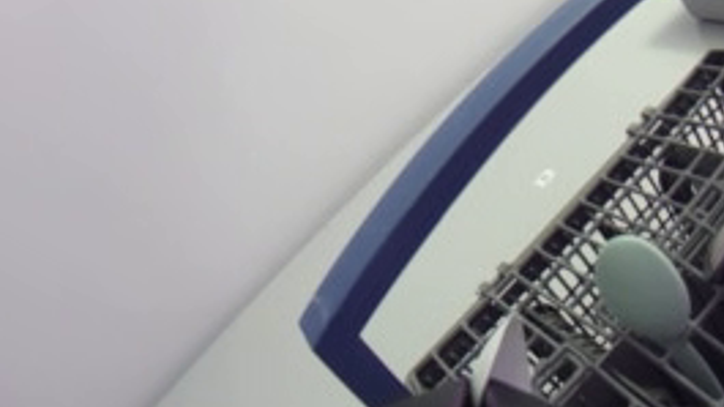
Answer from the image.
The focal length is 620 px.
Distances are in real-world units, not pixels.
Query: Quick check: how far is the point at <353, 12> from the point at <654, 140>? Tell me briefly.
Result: roughly 50.7 centimetres
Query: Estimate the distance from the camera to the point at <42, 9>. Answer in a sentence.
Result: It's 59.1 centimetres away.
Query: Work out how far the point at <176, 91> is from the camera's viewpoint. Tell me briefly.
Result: Somewhere near 66.2 centimetres.
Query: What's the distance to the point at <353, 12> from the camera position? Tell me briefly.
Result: Somewhere near 69.7 centimetres.
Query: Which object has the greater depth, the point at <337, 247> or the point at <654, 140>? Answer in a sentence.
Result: The point at <337, 247> is the farther one.
